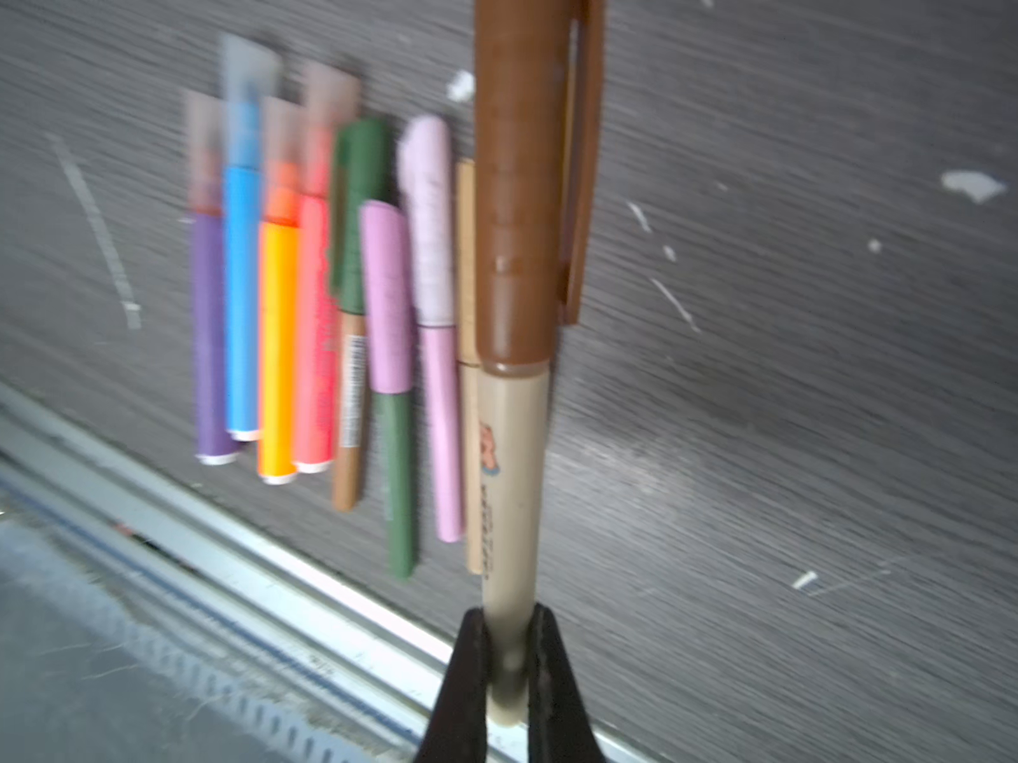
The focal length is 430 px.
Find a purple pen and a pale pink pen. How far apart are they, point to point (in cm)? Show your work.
Purple pen: pixel (205, 109), depth ≈ 14.7 cm
Pale pink pen: pixel (425, 163), depth ≈ 12.9 cm
Difference across the image ≈ 8.4 cm
Depth difference = 14.7 - 12.9 = 1.8 cm
Total distance = √(difference across the image² + depth difference²) = √(8.4² + 1.8²) = 8.6 cm
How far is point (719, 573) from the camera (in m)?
0.149
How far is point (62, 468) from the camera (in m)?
0.236
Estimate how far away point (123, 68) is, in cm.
16.2
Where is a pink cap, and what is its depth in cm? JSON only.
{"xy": [383, 224], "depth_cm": 13.2}
